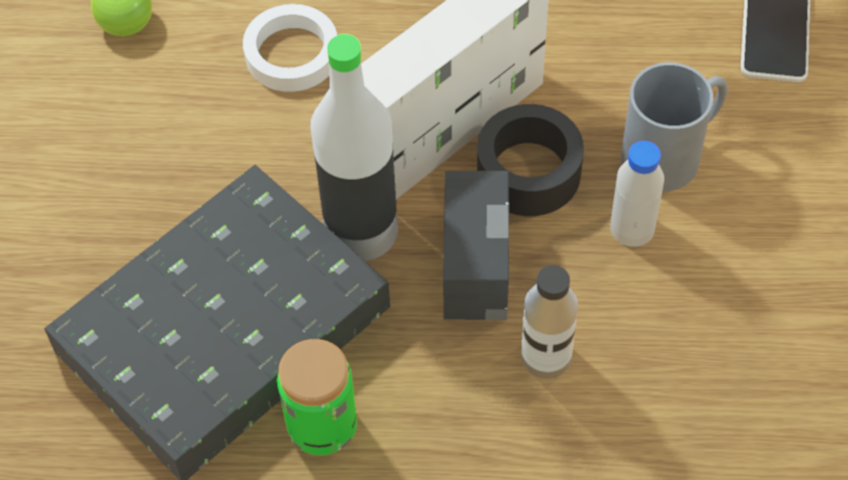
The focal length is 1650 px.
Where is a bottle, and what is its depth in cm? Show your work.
Location: (637, 196)
Endpoints: (616, 190), (660, 197)
Apparent size = √((660 - 616)² + (197 - 190)²) = 45 px
Real size ≈ 4.4 cm
Depth = focal length · real size / apparent size = 1650 · 4.4 / 45 = 161.3 cm
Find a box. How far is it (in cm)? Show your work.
Location: (476, 245)
Endpoints: (476, 171), (476, 319)
Apparent size = 319 - 171 = 148 px
Real size ≈ 14.7 cm
Depth = focal length · real size / apparent size = 1650 · 14.7 / 148 = 163.9 cm
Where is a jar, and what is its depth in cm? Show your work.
Location: (317, 397)
Endpoints: (281, 401), (353, 392)
Apparent size = √((353 - 281)² + (401 - 392)²) = 73 px
Real size ≈ 6.6 cm
Depth = focal length · real size / apparent size = 1650 · 6.6 / 73 = 149.2 cm
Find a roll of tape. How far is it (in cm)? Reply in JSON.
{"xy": [280, 22], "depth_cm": 184.2}
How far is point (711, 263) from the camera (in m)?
1.68
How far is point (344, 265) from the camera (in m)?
1.63
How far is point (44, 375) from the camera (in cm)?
162.7
